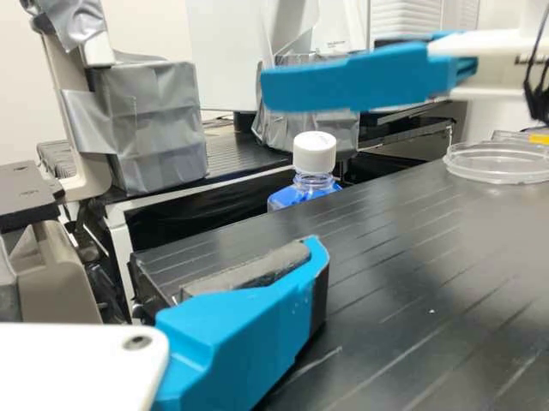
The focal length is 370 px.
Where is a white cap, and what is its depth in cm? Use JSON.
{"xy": [313, 145], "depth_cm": 33.7}
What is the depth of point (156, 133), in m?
0.343
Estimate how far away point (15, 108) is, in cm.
93.5
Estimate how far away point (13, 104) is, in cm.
93.1
